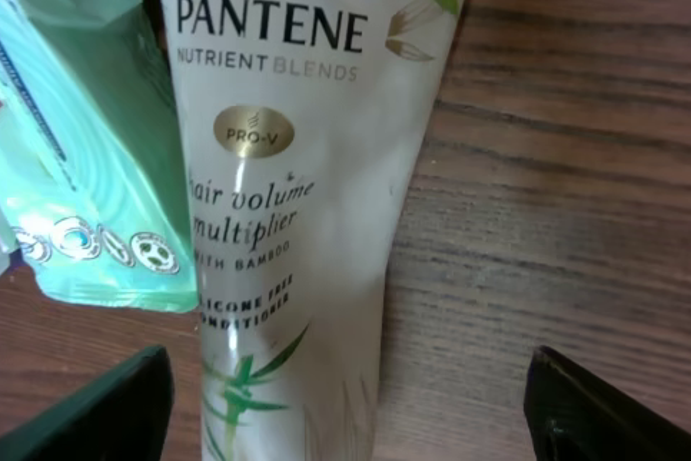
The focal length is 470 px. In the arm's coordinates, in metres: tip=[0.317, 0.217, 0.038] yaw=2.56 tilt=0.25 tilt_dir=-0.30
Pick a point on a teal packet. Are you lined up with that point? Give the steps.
Teal packet: at (22, 26)
Going straight down, the gripper lands at: (366, 302)
Offset right in the image ≈ -0.066 m
Offset up in the image ≈ 0.063 m
Image right, in the arm's axes = (cos(yaw), sin(yaw)) = (cos(2.56), sin(2.56)) = (-0.836, 0.549)
Image up, in the arm's axes = (-sin(yaw), cos(yaw)) = (-0.549, -0.836)
Move = offset right × image right + offset up × image up = -0.066 × (-0.836, 0.549) + 0.063 × (-0.549, -0.836) = (0.021, -0.089) m
New position = tip + move = (0.317, 0.217) + (0.021, -0.089) = (0.338, 0.128) m
Length of the move = √(0.021² + (-0.089)²) = 0.091 m
Lined up (within 0.02 m)? 0.091 ≥ 0.02, so no
